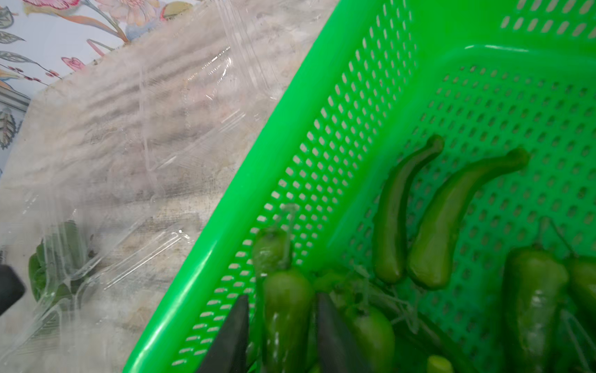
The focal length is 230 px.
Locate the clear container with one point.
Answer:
(128, 263)

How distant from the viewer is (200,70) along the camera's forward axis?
0.323 metres

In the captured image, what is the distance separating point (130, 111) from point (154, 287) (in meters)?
0.278

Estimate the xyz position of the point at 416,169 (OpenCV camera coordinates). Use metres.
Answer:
(0.082, -0.011, 0.170)

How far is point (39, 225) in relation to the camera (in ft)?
1.268

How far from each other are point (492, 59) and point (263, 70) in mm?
213

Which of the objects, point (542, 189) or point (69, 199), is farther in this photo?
point (69, 199)

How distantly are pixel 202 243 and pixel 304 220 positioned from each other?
6.8cm

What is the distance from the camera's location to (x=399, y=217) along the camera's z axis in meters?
0.157

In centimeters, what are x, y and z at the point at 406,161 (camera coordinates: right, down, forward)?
(7.6, -1.7, 17.2)

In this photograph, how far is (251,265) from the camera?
14.1 cm

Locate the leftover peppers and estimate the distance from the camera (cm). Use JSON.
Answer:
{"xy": [64, 244], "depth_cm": 34.3}

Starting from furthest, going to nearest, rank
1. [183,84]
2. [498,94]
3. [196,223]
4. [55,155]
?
[55,155], [183,84], [196,223], [498,94]

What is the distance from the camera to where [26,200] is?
0.431m

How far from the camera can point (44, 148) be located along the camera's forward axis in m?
0.463

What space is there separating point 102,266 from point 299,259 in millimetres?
291

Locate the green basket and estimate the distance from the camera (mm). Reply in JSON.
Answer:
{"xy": [205, 266], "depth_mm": 121}

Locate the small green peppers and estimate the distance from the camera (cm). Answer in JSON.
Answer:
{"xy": [436, 223], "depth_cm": 13.7}

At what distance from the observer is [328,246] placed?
0.624 feet

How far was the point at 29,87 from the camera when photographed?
532 mm
